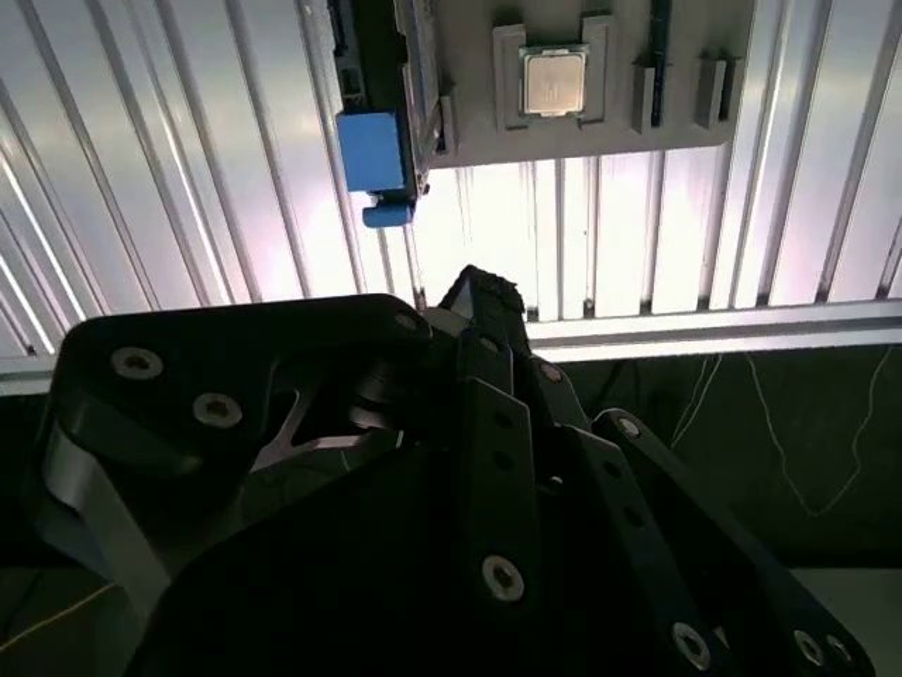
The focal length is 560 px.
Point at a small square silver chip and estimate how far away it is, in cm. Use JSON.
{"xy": [553, 71], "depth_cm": 30.1}
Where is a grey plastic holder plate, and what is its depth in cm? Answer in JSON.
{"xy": [484, 34], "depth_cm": 30.3}
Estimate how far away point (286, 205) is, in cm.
37.3
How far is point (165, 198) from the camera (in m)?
0.375
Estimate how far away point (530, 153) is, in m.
0.336
